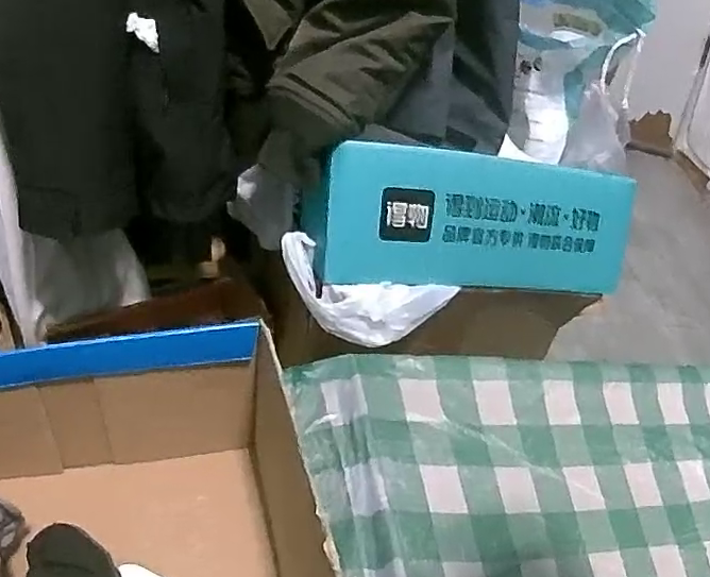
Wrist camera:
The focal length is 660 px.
Query: For this image, determine the depth of the teal box near (475, 225). Answer in inches. Tell me briefly.
Result: Estimated at 24.8 inches.
Query: What depth would a depth sensor at the camera report for the green checked tablecloth near (571, 507) in inches? Answer in a sentence.
Result: I'd estimate 16.8 inches.
Query: Please report the distance between the lens and pixel (97, 401). Answer in inches. Tell me briefly.
Result: Estimated at 13.3 inches.
Query: Give me the range from the camera to pixel (410, 297). Answer in inches. Answer in a sentence.
Result: That's 24.9 inches.
Query: How far do you reckon the green checked tablecloth near (571, 507) is from the teal box near (475, 225) in inches? Answer in a sentence.
Result: I'd say 11.5 inches.
